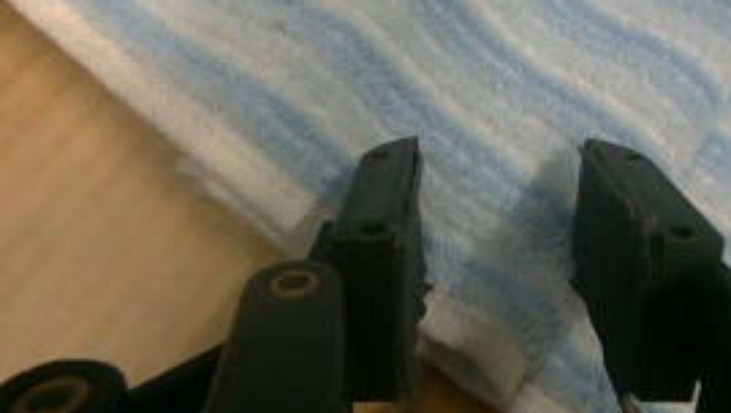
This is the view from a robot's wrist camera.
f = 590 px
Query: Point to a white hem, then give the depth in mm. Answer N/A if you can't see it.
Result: 156,104, 130mm
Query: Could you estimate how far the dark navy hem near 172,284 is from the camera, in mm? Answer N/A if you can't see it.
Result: N/A
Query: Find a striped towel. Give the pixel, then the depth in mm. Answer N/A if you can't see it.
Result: 523,23, 123mm
